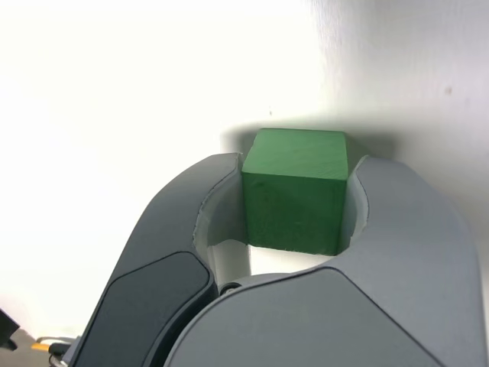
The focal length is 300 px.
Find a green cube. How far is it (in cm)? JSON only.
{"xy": [296, 187], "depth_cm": 10.5}
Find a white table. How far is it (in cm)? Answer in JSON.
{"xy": [114, 92], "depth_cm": 15.5}
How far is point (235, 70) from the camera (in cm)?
13.3
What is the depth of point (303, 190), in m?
0.105
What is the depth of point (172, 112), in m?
0.154
